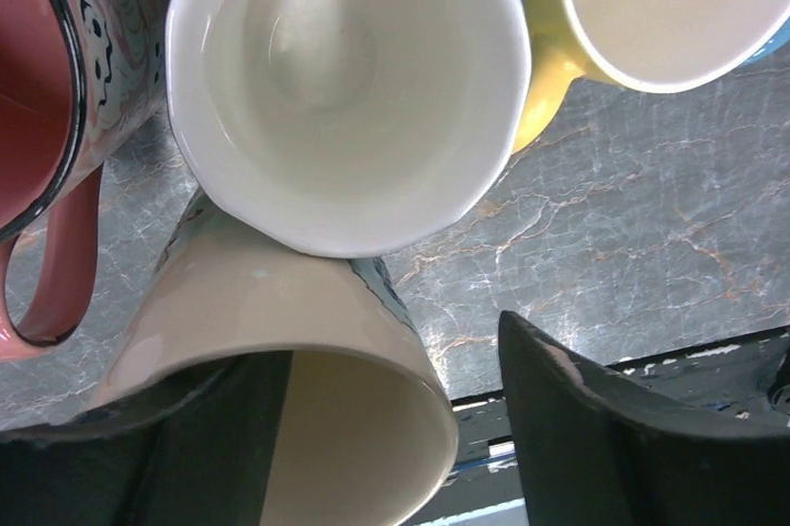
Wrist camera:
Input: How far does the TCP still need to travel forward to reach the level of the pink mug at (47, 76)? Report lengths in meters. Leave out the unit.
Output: 0.089
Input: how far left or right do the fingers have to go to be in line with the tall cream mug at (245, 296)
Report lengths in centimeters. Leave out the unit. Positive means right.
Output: -3.2
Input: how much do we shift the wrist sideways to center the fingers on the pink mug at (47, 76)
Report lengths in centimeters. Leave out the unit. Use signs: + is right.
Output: -13.1
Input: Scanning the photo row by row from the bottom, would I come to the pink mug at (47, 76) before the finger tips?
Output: no
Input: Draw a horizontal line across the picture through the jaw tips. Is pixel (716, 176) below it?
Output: no
